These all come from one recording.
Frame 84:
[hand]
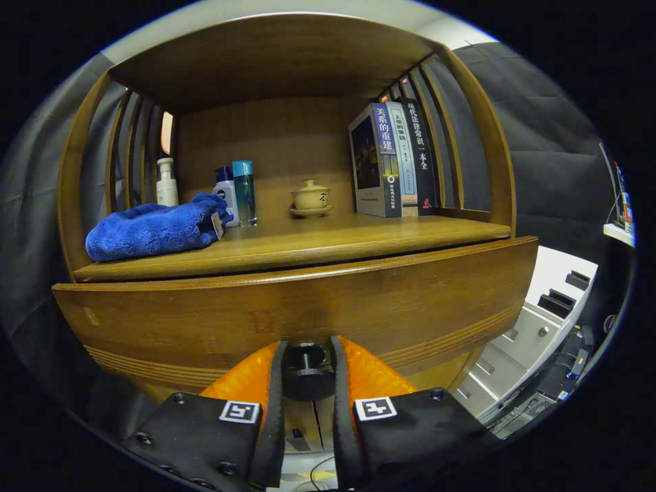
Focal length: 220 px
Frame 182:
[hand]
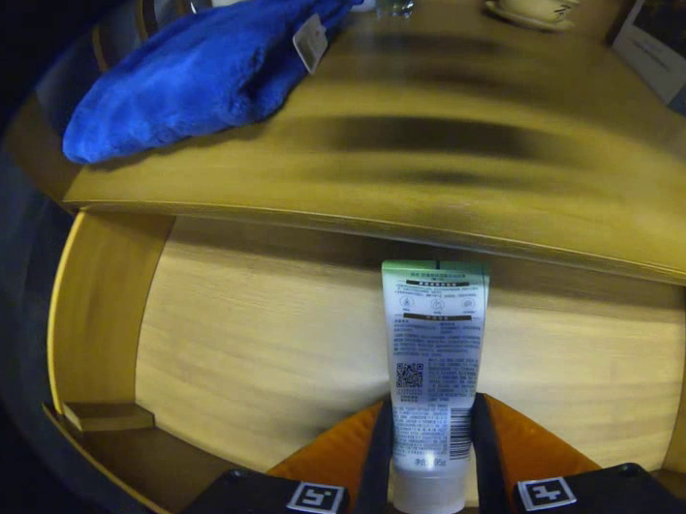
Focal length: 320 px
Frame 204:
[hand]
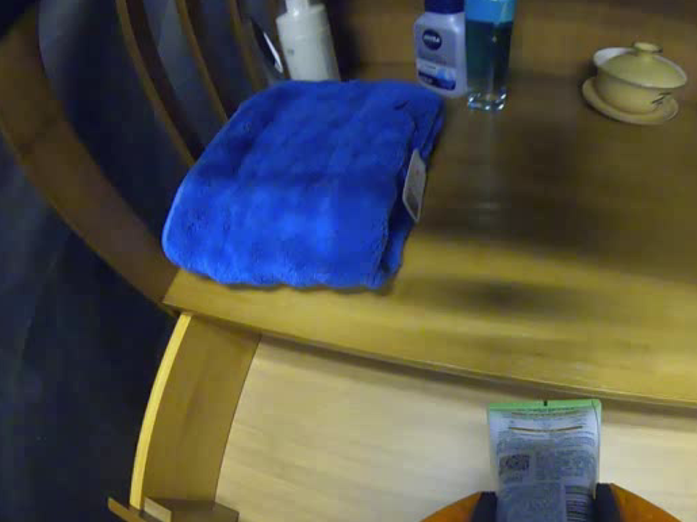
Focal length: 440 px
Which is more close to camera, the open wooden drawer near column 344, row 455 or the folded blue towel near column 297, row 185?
The folded blue towel.

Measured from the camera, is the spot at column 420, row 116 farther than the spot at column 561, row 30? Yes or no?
No.

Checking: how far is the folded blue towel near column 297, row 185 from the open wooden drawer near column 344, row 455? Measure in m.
0.259 m.

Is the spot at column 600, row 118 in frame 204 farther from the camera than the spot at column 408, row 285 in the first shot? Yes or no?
Yes.

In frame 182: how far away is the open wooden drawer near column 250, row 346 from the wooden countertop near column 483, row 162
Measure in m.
0.220 m.

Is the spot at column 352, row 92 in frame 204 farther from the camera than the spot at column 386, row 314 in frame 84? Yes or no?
Yes.

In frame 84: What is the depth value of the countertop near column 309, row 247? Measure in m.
0.187 m.

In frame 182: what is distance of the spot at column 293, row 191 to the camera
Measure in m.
0.131 m.

